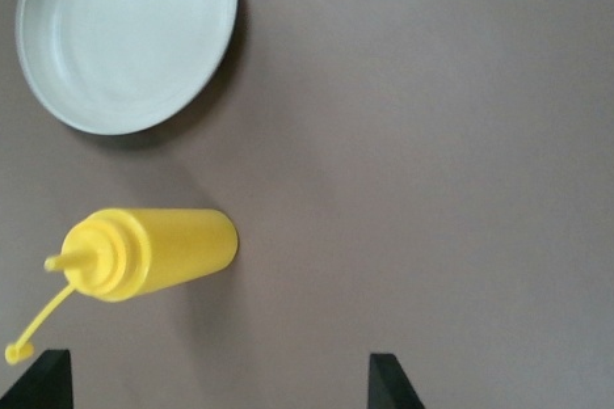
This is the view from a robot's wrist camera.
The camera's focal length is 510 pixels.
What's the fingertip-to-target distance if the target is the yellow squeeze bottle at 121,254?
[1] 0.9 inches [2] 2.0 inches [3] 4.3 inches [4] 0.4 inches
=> 3
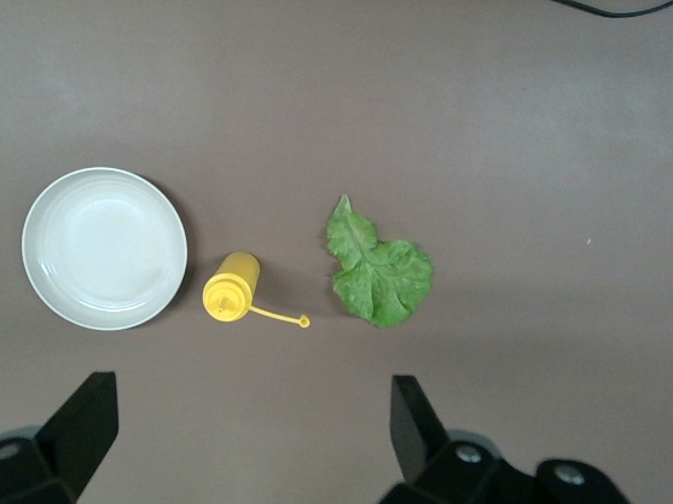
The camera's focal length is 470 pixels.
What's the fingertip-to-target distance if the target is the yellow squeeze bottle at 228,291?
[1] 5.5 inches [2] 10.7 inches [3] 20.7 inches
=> 2
